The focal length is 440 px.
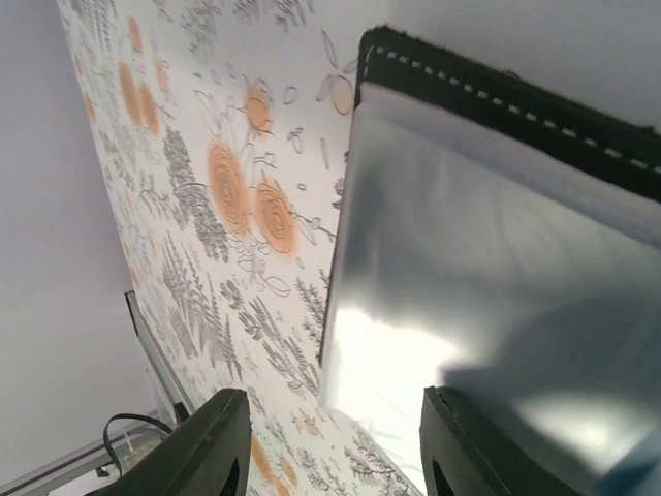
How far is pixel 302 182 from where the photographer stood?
140mm

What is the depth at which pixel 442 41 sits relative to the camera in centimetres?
8.2

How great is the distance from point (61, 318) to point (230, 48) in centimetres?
59.1

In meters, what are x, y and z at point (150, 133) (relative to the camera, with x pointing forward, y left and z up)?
(0.274, 0.111, 0.070)

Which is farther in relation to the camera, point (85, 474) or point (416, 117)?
point (85, 474)

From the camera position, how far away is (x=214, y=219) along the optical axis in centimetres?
22.2

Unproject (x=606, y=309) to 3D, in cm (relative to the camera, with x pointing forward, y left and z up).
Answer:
(6.3, -4.0, -0.9)

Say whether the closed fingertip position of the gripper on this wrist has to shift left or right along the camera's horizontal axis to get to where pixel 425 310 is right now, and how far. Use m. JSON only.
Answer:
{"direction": "right", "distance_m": 0.017}

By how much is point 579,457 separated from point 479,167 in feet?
0.170

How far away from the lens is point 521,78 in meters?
0.072

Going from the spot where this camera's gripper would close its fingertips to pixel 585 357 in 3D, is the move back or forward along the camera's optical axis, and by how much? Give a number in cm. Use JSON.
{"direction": "back", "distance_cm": 2.7}

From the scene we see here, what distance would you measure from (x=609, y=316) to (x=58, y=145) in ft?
1.871

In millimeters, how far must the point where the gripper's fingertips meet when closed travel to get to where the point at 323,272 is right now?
58

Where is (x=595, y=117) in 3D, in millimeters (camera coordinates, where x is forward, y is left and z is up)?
(61, -36, 18)

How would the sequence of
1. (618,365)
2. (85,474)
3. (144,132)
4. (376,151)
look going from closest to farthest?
(618,365) → (376,151) → (144,132) → (85,474)

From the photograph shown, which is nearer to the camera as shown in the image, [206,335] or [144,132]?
[144,132]

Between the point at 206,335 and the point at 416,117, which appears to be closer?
the point at 416,117

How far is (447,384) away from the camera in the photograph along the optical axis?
93mm

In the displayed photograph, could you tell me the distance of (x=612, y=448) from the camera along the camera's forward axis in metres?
0.069

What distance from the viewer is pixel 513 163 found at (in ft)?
0.217

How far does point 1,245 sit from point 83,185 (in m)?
0.114

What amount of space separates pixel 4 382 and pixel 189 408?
0.311 metres

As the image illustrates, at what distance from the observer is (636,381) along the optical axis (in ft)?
0.206

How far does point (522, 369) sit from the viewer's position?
0.077m

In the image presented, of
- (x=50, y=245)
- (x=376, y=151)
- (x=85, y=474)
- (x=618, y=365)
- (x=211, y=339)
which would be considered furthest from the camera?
(x=85, y=474)

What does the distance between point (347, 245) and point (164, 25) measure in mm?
156

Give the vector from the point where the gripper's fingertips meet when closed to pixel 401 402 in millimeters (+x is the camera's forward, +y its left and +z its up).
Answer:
(16, -15, -4)
